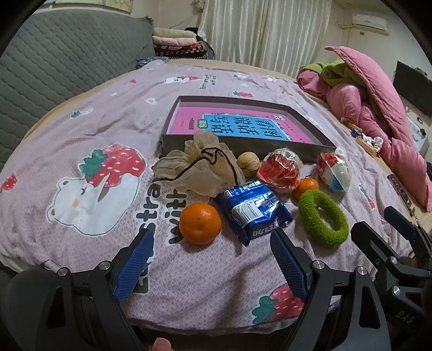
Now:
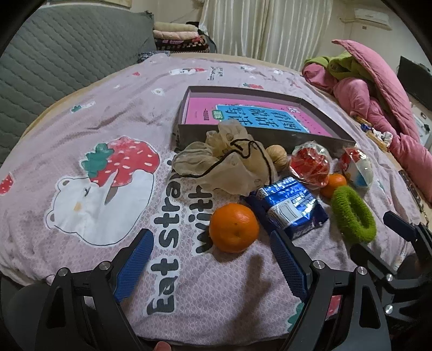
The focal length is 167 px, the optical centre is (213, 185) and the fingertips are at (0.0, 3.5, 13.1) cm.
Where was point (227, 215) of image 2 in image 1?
[193, 212]
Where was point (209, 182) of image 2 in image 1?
[184, 185]
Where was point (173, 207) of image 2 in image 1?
[153, 205]
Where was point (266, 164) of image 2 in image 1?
[231, 169]
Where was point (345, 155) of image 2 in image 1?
[321, 160]
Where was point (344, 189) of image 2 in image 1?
[311, 192]
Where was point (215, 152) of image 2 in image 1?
[189, 159]
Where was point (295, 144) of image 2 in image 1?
[269, 151]
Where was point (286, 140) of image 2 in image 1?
[262, 147]
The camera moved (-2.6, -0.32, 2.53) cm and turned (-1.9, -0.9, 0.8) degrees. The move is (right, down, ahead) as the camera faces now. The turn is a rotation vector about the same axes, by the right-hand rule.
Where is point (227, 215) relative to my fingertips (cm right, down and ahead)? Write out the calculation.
In image 1: (193, 212)
Lens distortion: small
Corrected for the turn = (193, 212) rotated by (1.9, 0.9, -0.8) degrees = (196, 207)
Shift in x = 196 - 227 = -31 px
Pixels from centre = 196 - 213 = -17 px
Depth = (focal length × move right - pixels from centre × move ahead) / shift = (167 × (-2.6) - (-17) × 2.53) / (-31) = (-434.2 - (-43.01)) / (-31) = -391.19 / (-31) = 12.6 cm
Right of the camera = (x - centre x) × depth / focal length = (227 - 213) × 12.6 / 167 = 1.1 cm
Down from the camera = (y - centre y) × depth / focal length = (215 - 185) × 12.6 / 167 = 2.3 cm
From the fingertips = (right, down, depth) - fingertips = (1.1, 2.3, 12.6) - (0.0, 3.5, 13.1) = (1.1, -1.2, -0.5) cm
If I closed now, would that point be between the fingertips? maybe
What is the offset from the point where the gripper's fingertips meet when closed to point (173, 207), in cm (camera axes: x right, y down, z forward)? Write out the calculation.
In image 1: (153, 205)
Lens distortion: too large to triangulate
Depth ≈ 14.9 cm
Right of the camera = (x - centre x) × depth / focal length = (173 - 213) × 14.9 / 167 = -3.6 cm
Down from the camera = (y - centre y) × depth / focal length = (207 - 185) × 14.9 / 167 = 2.0 cm
From the fingertips = (right, down, depth) - fingertips = (-3.6, 2.0, 14.9) - (0.0, 3.5, 13.1) = (-3.6, -1.5, 1.8) cm
If I closed now, would that point be between the fingertips? no
